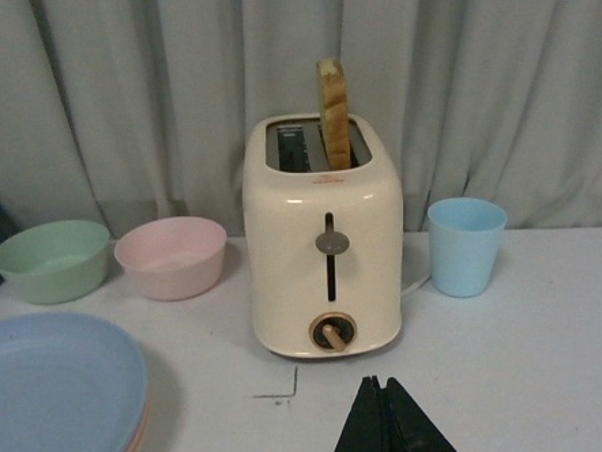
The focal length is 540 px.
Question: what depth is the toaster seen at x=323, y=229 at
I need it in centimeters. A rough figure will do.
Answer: 40 centimeters.

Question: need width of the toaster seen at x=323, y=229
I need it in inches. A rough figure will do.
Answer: 5 inches.

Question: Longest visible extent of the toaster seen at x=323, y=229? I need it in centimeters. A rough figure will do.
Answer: 20 centimeters.

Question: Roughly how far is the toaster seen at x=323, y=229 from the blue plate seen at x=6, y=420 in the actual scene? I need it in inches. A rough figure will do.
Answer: 12 inches.

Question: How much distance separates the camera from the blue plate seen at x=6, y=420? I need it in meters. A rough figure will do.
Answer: 0.43 meters.

